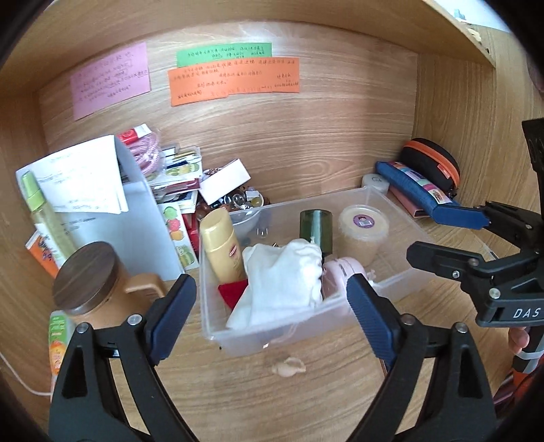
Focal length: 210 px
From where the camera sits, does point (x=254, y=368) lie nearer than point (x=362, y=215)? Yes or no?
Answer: yes
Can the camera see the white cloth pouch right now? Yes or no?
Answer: yes
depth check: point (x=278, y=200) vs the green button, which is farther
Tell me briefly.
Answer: No green button in view, so I can't say.
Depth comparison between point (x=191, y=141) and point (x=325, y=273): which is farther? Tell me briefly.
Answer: Point (x=191, y=141) is the farther one.
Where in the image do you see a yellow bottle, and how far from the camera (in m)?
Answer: (x=221, y=248), 0.206 metres
